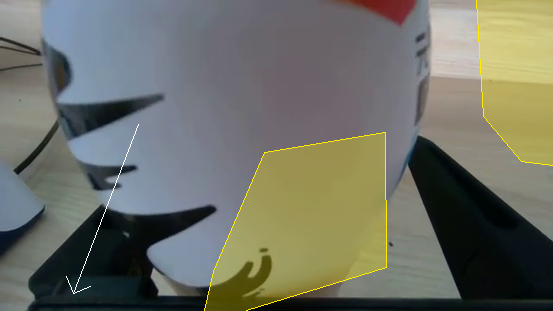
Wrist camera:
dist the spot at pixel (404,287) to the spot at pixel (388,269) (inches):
0.5
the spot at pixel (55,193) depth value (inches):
9.6
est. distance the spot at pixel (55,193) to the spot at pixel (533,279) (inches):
12.0
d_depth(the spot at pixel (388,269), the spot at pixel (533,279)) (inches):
4.8
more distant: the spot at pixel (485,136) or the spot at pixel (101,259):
spot at pixel (485,136)
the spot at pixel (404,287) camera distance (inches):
6.9
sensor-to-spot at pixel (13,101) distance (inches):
14.5
